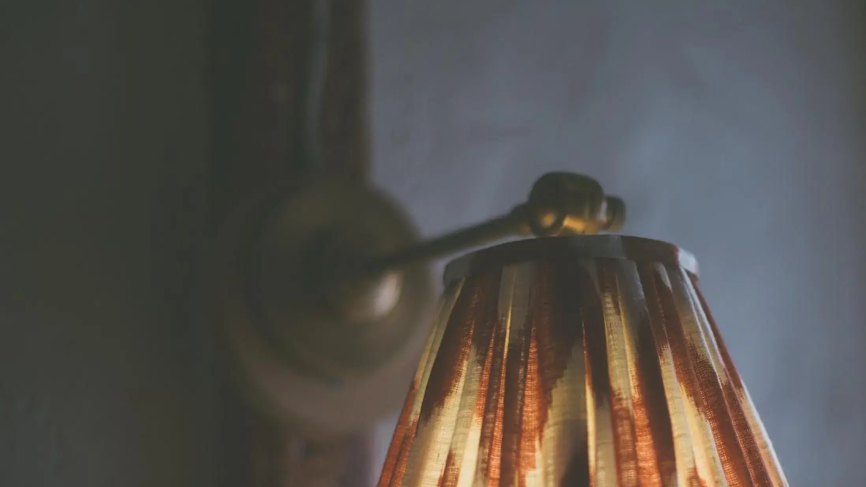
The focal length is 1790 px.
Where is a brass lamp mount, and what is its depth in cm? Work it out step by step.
Location: (355, 289)
Opposite edges: (227, 349), (596, 183)
Apparent span = √((596 − 227)² + (349 − 183)²) = 405 px
Actual span ≈ 19.1 cm
Distance from the camera = focal length × actual span / apparent span = 1790 × 19.1 / 405 = 84.4 cm
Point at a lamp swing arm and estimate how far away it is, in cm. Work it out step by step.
Location: (524, 219)
Opposite edges: (363, 267), (619, 198)
Apparent span = √((619 − 363)² + (267 − 198)²) = 265 px
Actual span ≈ 10.2 cm
Distance from the camera = focal length × actual span / apparent span = 1790 × 10.2 / 265 = 68.9 cm
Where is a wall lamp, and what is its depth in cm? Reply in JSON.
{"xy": [511, 386], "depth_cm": 65.1}
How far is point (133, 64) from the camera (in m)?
0.837
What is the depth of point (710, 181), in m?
1.134
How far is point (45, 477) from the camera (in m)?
0.793
